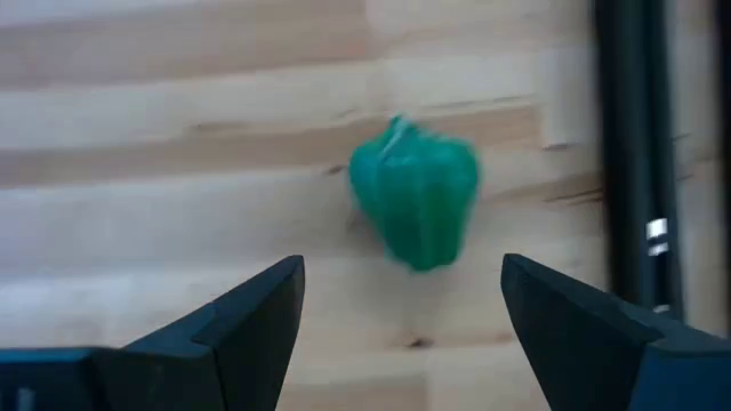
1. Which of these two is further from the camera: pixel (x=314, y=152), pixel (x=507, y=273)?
pixel (x=314, y=152)
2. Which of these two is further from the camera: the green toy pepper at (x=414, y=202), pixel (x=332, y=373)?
pixel (x=332, y=373)
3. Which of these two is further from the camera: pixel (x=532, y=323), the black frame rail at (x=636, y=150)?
the black frame rail at (x=636, y=150)
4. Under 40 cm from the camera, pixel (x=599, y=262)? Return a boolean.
true
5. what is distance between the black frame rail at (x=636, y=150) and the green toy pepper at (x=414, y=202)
about 10.0 cm
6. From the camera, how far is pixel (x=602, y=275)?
about 16.9 cm
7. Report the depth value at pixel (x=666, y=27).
about 15.8 cm
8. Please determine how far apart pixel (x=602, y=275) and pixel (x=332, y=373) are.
about 13.2 cm
